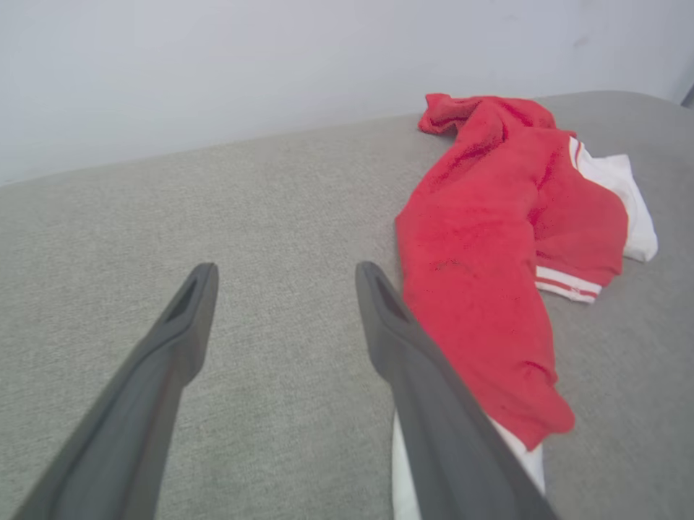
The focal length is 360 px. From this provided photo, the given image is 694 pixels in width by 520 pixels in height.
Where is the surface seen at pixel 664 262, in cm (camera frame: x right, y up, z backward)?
(24.8, -0.2, -29.9)

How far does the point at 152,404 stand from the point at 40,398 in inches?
7.46

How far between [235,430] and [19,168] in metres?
0.595

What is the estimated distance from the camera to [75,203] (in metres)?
0.306

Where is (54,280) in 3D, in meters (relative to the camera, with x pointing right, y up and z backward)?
(-0.219, -0.016, -0.235)

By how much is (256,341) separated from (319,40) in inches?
20.23

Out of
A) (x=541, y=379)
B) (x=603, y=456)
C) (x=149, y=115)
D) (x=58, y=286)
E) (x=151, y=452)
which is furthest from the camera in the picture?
(x=149, y=115)

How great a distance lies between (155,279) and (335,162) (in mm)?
216

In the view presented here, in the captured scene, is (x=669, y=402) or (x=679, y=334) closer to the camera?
(x=669, y=402)

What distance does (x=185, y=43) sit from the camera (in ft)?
1.527

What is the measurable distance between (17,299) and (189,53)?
41.9 cm

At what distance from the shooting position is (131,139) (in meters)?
0.522

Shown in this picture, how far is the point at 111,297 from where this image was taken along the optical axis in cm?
22.9

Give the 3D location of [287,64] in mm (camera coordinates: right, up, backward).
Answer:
(-95, 315, -545)

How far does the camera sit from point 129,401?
0.199 ft

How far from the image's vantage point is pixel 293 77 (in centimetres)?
56.3

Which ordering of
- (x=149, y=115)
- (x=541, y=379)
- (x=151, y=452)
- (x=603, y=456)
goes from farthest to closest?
(x=149, y=115), (x=603, y=456), (x=541, y=379), (x=151, y=452)

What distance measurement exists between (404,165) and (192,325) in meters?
0.326

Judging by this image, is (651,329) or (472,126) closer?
(651,329)

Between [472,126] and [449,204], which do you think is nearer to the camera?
[449,204]

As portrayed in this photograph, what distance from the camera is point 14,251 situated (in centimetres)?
25.4

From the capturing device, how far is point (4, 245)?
25.9 cm

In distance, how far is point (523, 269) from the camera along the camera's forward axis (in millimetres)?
212
